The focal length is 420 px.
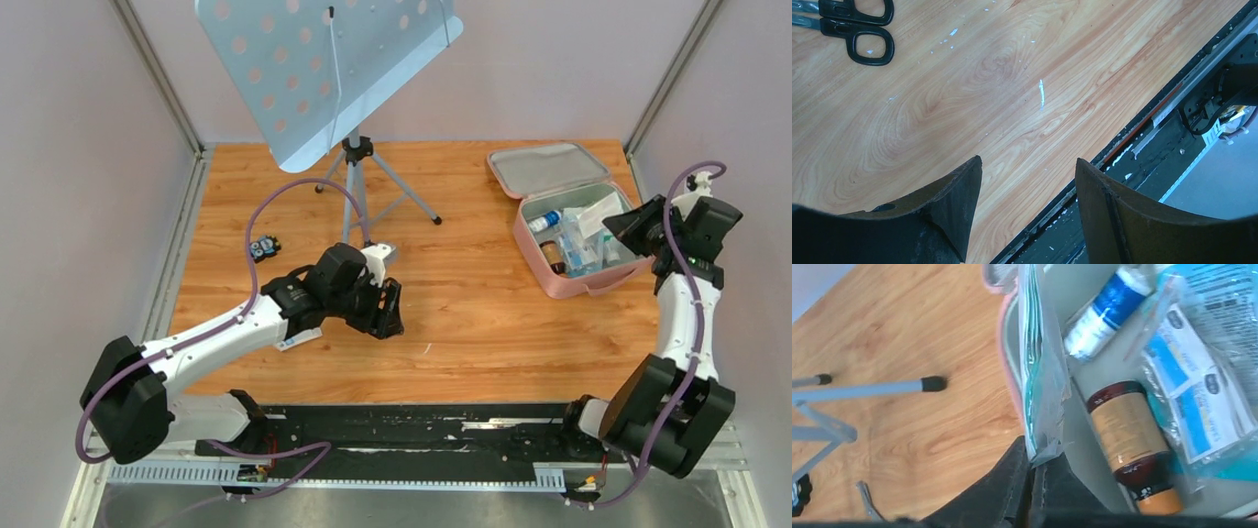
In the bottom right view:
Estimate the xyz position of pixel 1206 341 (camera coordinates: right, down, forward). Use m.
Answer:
(0.119, -0.036, 0.269)

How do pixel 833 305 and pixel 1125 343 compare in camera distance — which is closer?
pixel 1125 343

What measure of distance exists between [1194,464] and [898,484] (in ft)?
1.329

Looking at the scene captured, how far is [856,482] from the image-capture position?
25.22 inches

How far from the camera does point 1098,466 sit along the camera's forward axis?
0.329 m

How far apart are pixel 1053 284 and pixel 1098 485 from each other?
0.161m

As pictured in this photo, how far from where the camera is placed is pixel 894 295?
624 mm

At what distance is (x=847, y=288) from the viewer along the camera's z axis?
732mm

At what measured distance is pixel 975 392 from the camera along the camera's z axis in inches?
18.98

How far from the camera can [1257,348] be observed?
24.4cm

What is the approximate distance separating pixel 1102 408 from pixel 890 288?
0.445 m

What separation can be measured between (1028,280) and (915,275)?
506 millimetres

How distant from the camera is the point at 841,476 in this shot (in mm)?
670

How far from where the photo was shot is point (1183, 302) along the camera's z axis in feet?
0.921

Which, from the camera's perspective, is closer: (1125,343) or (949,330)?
(1125,343)

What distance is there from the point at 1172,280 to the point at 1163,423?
101 mm

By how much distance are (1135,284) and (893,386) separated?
30.5 cm

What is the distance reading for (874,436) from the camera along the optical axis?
2.037 feet

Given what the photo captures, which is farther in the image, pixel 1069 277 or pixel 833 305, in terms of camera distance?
pixel 833 305

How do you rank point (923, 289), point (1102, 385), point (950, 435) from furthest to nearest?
1. point (923, 289)
2. point (950, 435)
3. point (1102, 385)

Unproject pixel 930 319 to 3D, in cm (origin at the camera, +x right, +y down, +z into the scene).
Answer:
(-12.2, -10.0, 55.7)

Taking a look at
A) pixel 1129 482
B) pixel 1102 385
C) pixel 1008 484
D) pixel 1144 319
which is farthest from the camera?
pixel 1102 385

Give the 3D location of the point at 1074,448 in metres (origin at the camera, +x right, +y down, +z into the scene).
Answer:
(0.039, 0.041, 0.329)
